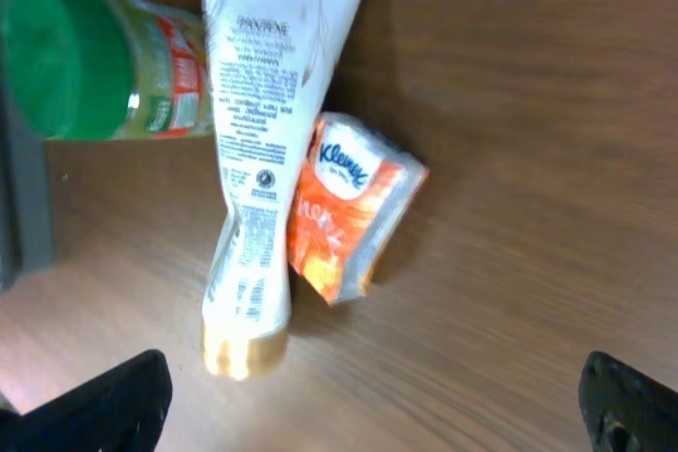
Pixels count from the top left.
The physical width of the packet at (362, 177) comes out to 2 inches.
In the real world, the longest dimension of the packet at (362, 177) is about 3 inches.
